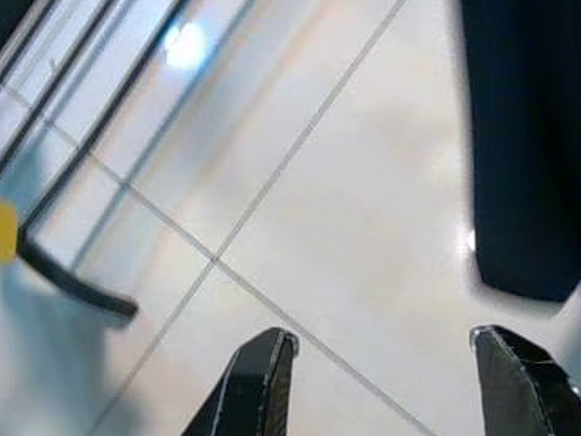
As far as I can tell, the spot at pixel x=73, y=117 is 42.1 inches from the camera.
As far as I can tell, the spot at pixel x=189, y=230 is 36.4 inches from the camera.
As far as I can tell, the spot at pixel x=375, y=255 is 31.8 inches from the camera.
As far as I can tell, the spot at pixel x=229, y=57 is 38.5 inches from the camera.
As far as I can tell, the spot at pixel x=211, y=414 is 3.2 inches from the camera.
As far as I can tell, the spot at pixel x=221, y=11 is 39.7 inches from the camera.
